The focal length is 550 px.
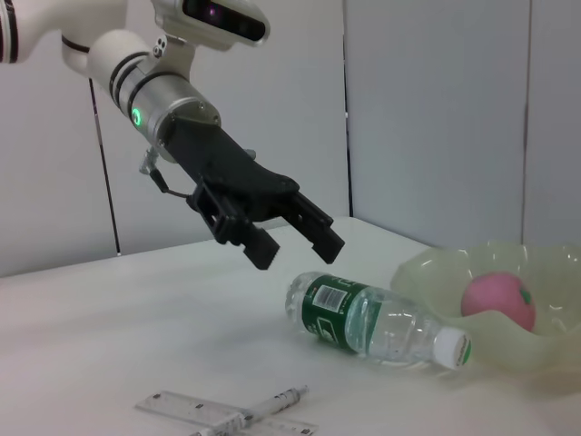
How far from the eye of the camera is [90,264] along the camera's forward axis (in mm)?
816

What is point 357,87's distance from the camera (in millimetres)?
922

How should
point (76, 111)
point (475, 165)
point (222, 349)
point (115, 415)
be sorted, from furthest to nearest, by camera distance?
point (76, 111) > point (475, 165) > point (222, 349) > point (115, 415)

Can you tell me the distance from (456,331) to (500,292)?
81 millimetres

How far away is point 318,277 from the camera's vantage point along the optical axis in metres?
0.517

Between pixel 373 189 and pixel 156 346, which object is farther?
pixel 373 189

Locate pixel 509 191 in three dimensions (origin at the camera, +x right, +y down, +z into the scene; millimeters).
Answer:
(248, -33, 645)

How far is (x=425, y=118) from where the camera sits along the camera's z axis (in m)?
0.767

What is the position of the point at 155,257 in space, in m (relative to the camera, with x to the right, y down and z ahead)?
(-0.213, 0.058, 0.832)

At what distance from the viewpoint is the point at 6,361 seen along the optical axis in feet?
1.751

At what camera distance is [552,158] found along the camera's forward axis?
0.580 metres

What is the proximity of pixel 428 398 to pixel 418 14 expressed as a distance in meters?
0.524

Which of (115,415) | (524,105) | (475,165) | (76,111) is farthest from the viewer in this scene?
(76,111)

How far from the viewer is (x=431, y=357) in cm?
43.9

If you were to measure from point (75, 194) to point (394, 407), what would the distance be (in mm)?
615

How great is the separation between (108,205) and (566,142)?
2.113 ft

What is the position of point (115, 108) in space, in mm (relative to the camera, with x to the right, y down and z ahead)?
(-273, -167, 834)

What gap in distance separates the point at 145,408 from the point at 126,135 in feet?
1.700

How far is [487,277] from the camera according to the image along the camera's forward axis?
19.84 inches

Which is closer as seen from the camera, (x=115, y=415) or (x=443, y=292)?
(x=115, y=415)

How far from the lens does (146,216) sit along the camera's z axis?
0.889 m

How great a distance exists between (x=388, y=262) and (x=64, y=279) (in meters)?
0.444

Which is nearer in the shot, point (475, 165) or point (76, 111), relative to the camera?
point (475, 165)
